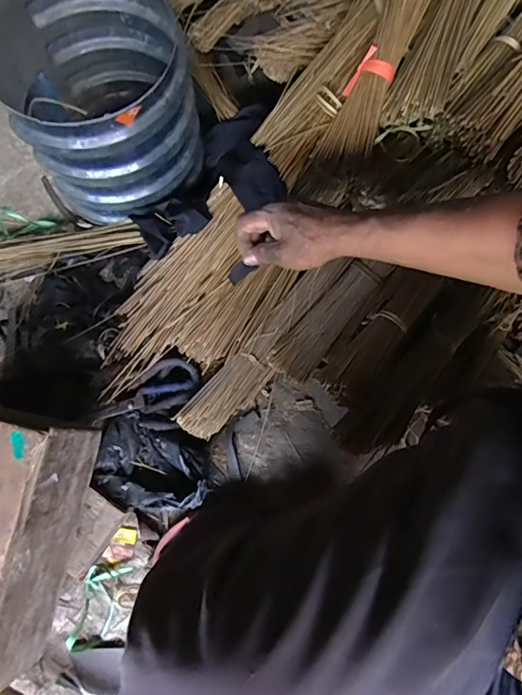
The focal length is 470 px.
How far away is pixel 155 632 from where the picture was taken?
266 millimetres

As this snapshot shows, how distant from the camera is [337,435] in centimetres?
60.8

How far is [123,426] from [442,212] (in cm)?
53.8

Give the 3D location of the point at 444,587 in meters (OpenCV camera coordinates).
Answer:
(0.115, 0.151, 0.300)

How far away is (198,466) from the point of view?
0.675 m

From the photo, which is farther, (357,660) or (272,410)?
(272,410)

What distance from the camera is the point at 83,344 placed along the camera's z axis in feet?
2.457

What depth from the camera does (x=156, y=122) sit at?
57.9 cm

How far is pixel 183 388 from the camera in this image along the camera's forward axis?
28.94 inches

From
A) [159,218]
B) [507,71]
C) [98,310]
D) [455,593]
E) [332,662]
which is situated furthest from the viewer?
[98,310]

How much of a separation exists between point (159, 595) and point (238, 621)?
0.056 metres

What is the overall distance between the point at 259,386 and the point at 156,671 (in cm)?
49.6

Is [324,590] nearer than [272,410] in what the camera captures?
Yes

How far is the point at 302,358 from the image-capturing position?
25.49 inches

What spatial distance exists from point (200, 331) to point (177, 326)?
0.038m

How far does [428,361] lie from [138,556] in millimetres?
498

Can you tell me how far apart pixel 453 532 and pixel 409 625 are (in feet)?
0.216

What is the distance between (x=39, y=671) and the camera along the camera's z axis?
65.1 centimetres

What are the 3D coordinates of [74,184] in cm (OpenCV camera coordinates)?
(-26.8, -23.5, 65.9)

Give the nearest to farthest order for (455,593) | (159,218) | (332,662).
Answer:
(332,662), (455,593), (159,218)

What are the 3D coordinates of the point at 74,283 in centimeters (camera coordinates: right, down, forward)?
(-31.2, -10.8, 76.8)

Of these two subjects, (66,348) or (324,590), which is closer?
(324,590)

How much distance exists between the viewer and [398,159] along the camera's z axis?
0.614 meters
